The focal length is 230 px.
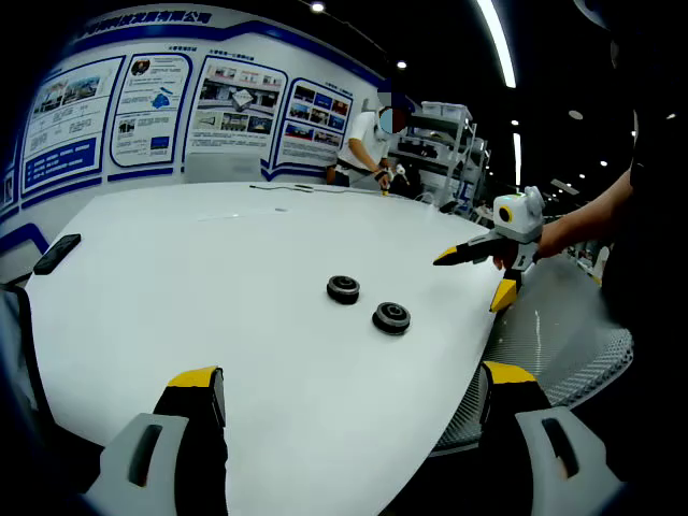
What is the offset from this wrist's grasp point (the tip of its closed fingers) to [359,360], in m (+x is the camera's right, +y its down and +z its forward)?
(0.008, 0.036, 0.091)

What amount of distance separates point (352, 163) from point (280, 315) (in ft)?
5.436

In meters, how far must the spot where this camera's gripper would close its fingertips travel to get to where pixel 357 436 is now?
0.072

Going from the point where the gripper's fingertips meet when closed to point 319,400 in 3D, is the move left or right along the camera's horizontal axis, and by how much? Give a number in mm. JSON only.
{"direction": "left", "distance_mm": 26}

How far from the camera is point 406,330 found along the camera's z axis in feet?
0.865

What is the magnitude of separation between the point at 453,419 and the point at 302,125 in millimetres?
2750

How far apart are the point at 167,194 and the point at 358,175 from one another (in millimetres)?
1445

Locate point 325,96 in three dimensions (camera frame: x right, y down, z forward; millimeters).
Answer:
(-273, -1995, 2159)

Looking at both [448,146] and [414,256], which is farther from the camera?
[448,146]

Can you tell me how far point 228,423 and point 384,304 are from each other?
0.696ft

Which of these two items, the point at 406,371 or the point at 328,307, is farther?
the point at 328,307

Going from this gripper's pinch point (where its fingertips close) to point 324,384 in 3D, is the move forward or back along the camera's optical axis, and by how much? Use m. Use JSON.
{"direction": "forward", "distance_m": 0.057}

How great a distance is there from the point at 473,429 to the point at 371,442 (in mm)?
94

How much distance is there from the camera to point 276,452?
0.108 m

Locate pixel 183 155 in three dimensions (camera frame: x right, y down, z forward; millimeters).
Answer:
(-1499, -985, 1484)

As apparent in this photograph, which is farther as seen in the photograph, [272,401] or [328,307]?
[328,307]

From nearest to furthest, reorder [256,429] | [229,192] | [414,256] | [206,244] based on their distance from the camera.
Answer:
1. [256,429]
2. [206,244]
3. [414,256]
4. [229,192]

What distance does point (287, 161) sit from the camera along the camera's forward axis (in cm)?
235.4

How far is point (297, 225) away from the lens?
0.541 metres

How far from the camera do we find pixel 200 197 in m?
0.638

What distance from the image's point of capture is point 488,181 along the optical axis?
168.40 inches

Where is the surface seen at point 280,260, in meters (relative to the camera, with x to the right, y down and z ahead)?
(-0.111, -0.005, 0.359)

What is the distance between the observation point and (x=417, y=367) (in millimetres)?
211

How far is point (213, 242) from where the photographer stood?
14.28 inches

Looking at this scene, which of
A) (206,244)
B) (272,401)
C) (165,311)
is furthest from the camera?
(206,244)

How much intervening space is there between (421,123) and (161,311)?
311.0 cm

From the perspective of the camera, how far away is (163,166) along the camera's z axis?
1.384 meters
